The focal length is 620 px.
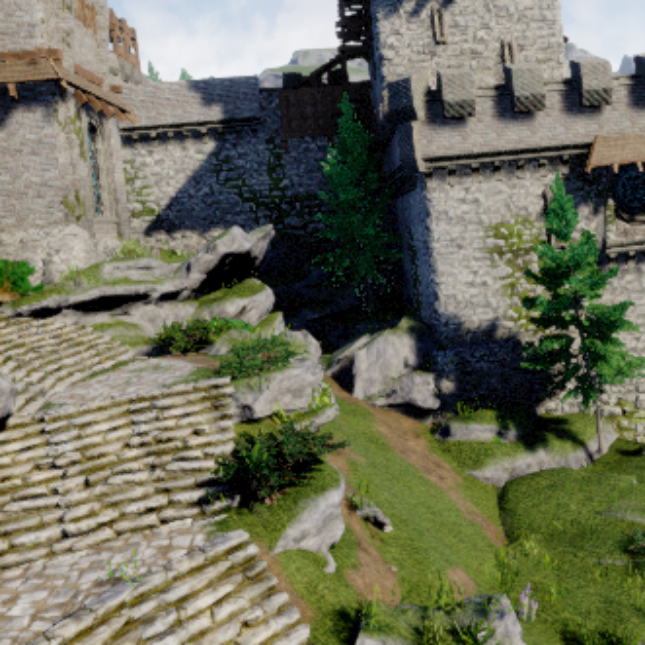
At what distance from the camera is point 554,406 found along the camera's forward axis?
26132 mm

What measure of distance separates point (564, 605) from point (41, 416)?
1340cm

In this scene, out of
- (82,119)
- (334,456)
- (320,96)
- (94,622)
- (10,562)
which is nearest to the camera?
(94,622)

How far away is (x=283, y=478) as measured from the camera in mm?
13778

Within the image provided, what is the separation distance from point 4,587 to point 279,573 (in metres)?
4.46

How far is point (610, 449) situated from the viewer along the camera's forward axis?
24.3 metres

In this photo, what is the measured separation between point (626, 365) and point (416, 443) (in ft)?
28.4

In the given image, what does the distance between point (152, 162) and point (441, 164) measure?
20.8 m

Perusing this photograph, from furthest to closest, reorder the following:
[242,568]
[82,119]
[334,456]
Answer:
[82,119]
[334,456]
[242,568]

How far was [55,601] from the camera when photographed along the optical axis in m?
11.5

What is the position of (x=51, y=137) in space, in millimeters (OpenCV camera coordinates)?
(-9282, -6650, 22874)

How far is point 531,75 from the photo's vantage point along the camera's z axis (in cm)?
2378

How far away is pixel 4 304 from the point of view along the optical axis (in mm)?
21544

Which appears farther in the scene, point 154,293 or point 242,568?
point 154,293

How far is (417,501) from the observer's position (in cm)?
1907

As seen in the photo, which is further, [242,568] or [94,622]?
[242,568]

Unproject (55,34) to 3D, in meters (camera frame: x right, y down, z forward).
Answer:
(-9.59, -10.67, 23.27)

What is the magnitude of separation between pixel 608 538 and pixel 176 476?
1267cm

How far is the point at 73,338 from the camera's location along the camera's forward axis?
21308 mm

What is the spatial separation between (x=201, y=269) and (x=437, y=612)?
1814 centimetres

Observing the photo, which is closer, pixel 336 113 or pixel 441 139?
pixel 441 139

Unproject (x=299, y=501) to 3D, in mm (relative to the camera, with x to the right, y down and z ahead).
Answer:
(-330, 3489, 13490)

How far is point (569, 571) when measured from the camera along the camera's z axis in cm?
1779
